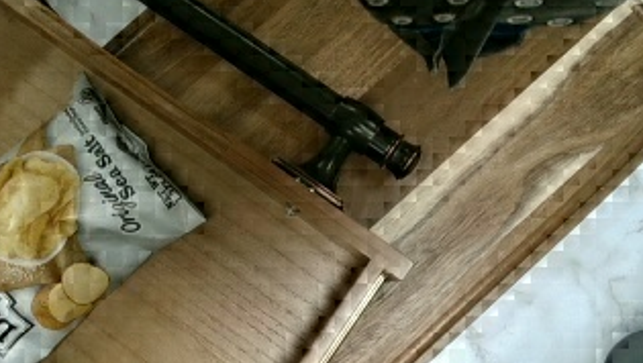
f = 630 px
What depth would a depth sensor at the camera report for point (576, 164) in meters?
Answer: ~0.432 m.
Which one's nearer, the handle at (256, 54) or point (131, 15)?
Answer: The handle at (256, 54).
How far is the dark wooden tray at (541, 176) from me, looking through this camera in meters?
Answer: ~0.431 m.
